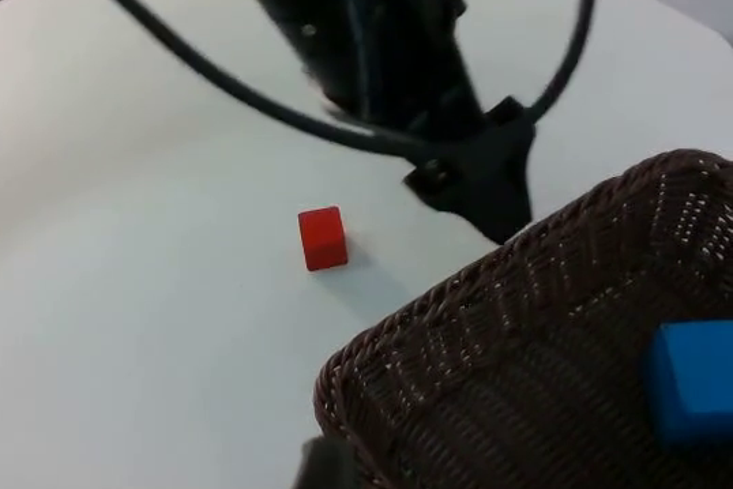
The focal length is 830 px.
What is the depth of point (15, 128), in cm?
68.1
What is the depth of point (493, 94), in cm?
63.8
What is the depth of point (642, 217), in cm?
50.6
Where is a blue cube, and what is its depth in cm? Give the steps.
Position in the image: (690, 384)
Edge pixels: (689, 322), (689, 444)
Size in pixels = 444 - 322 = 122 px
True size: about 6.6 cm
Depth = focal length * true size / size in pixels = 830 * 6.6 / 122 = 44.9 cm
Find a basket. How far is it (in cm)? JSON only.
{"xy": [474, 371], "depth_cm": 49.5}
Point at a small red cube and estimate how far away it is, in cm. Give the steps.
Position in the image: (323, 237)
Edge pixels: (318, 209), (329, 268)
Size in pixels = sqrt((329 - 318)^2 + (268 - 209)^2) = 60 px
True size: about 4.1 cm
Depth = focal length * true size / size in pixels = 830 * 4.1 / 60 = 56.7 cm
